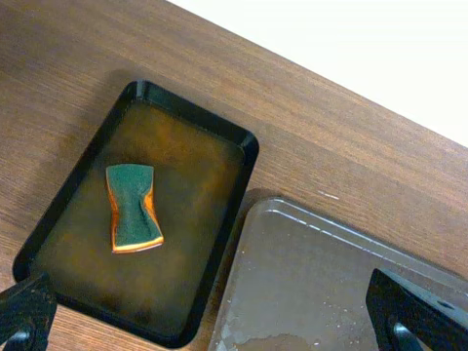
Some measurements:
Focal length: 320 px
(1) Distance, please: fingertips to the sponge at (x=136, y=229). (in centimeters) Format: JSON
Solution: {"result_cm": 26.4}
